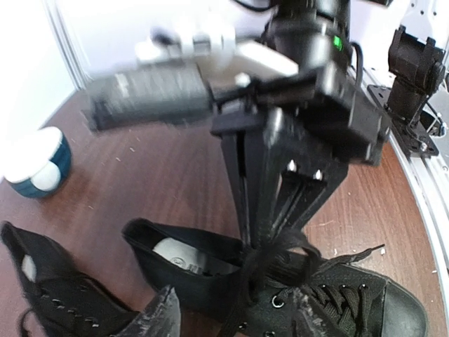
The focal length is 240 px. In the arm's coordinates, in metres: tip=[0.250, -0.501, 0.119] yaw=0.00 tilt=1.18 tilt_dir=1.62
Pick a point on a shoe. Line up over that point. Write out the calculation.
Shoe: at (270, 291)
Where the gripper would land: (241, 316)
Gap right in the image ≈ 0.019 m
Gap up in the image ≈ 0.016 m
Image right, in the arm's axes = (cos(yaw), sin(yaw)) = (cos(0.00), sin(0.00)) = (1.000, 0.000)
Image up, in the arm's axes = (-sin(yaw), cos(yaw)) = (0.000, 1.000)
Move = gap right * image right + gap up * image up = 0.019 * (1.000, 0.000) + 0.016 * (0.000, 1.000) = (0.019, 0.016) m
Target = tip + move = (0.250, -0.501) + (0.019, 0.016) = (0.269, -0.485) m
Distance to move = sqrt(0.019^2 + 0.016^2) = 0.025 m
Lined up to begin with (within 0.02 m)? 0.025 >= 0.02, so no
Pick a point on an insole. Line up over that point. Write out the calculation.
Insole: at (181, 254)
Where the gripper would land: (241, 316)
Gap right in the image ≈ -0.047 m
Gap up in the image ≈ 0.049 m
Image right, in the arm's axes = (cos(yaw), sin(yaw)) = (cos(0.00), sin(0.00)) = (1.000, 0.000)
Image up, in the arm's axes = (-sin(yaw), cos(yaw)) = (0.000, 1.000)
Move = gap right * image right + gap up * image up = -0.047 * (1.000, 0.000) + 0.049 * (0.000, 1.000) = (-0.047, 0.049) m
Target = tip + move = (0.250, -0.501) + (-0.047, 0.049) = (0.203, -0.452) m
Distance to move = sqrt((-0.047)^2 + 0.049^2) = 0.068 m
Lined up to begin with (within 0.02 m)? 0.068 >= 0.02, so no
